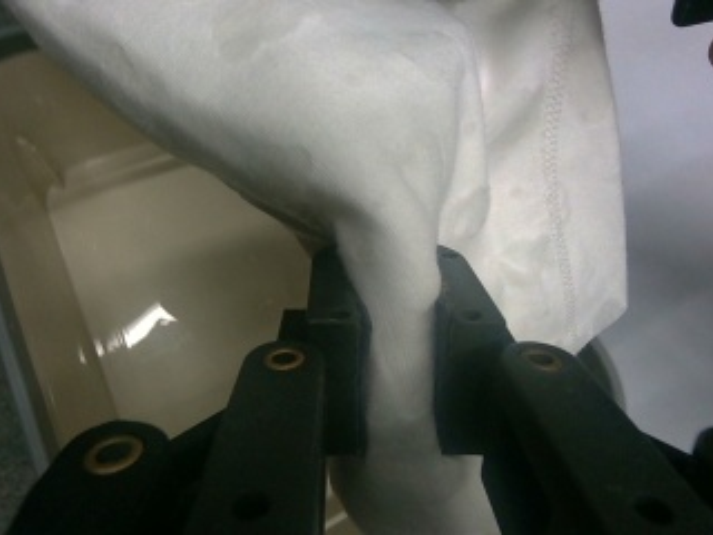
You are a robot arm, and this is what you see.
Input: So how far away from us is the spot at pixel <94, 331> in this picture?
1. 38cm
2. 14cm
3. 23cm
Output: 3
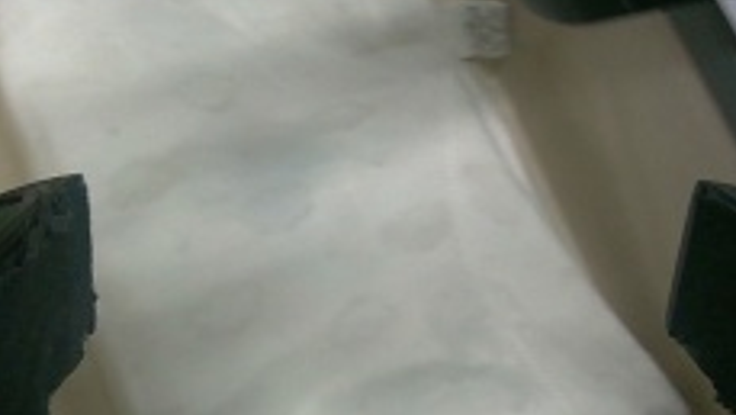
Input: So how far away from us is the spot at pixel <448, 123> in this picture?
1. 95cm
2. 21cm
3. 45cm
Output: 2
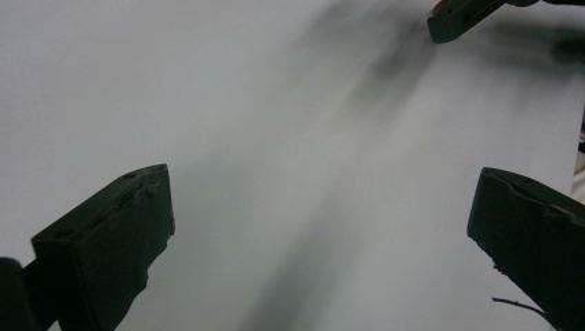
Input: So how far away from us is the spot at pixel <18, 113> in this picture?
1. 38cm
2. 20cm
Output: 2
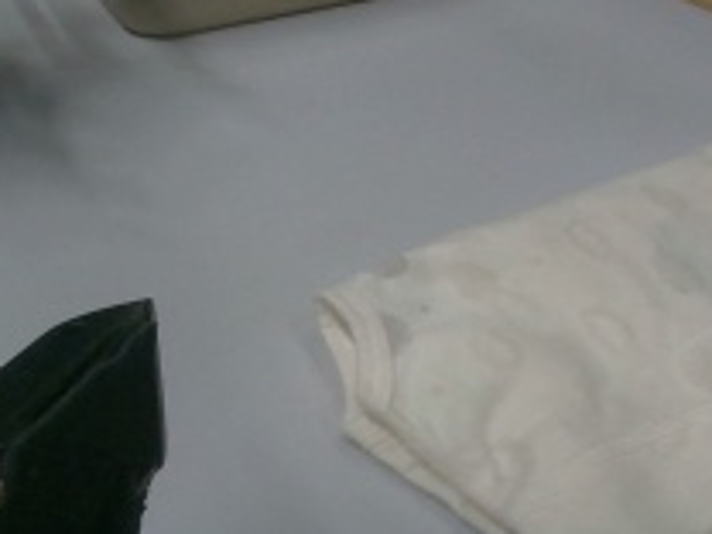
Input: So how far away from us is the spot at pixel <196, 477> in this picture?
1. 22cm
2. 14cm
3. 35cm
Output: 1
